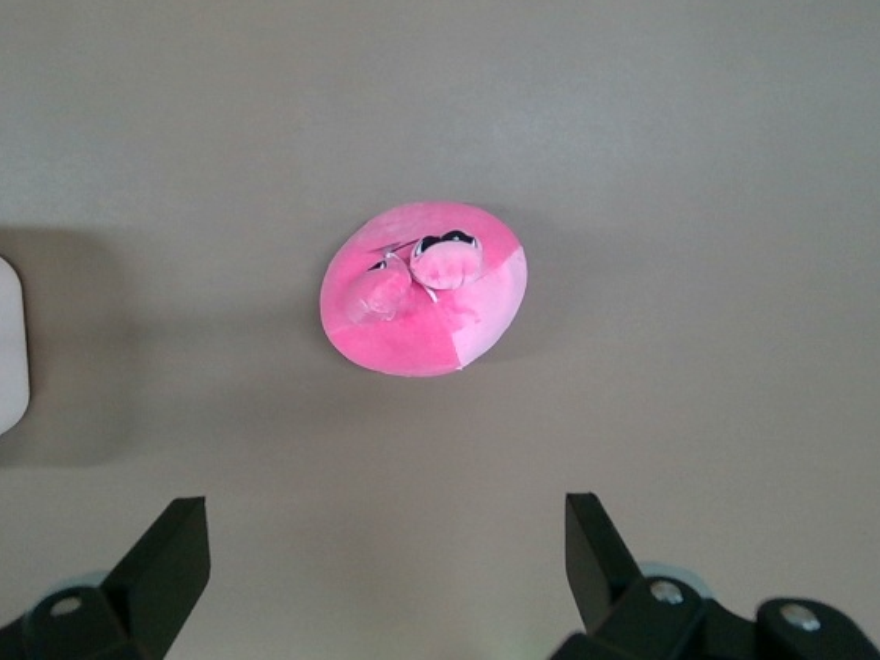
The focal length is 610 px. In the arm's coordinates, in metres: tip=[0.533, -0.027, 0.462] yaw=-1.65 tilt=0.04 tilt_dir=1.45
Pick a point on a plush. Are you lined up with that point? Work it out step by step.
Plush: pixel (421, 291)
Where the gripper would land: (427, 315)
Offset right in the picture ≈ -0.005 m
Offset up in the picture ≈ 0.020 m
Picture right, in the arm's axes = (cos(yaw), sin(yaw)) = (cos(-1.65), sin(-1.65)) = (-0.079, -0.997)
Picture up, in the arm's axes = (-sin(yaw), cos(yaw)) = (0.997, -0.079)
Move = offset right * picture right + offset up * picture up = -0.005 * (-0.079, -0.997) + 0.020 * (0.997, -0.079) = (0.020, 0.003) m
New position = tip + move = (0.533, -0.027) + (0.020, 0.003) = (0.553, -0.024) m
Distance to move = sqrt(0.020^2 + 0.003^2) = 0.02022 m
Lined up (within 0.02 m)? 0.02022 >= 0.02, so no
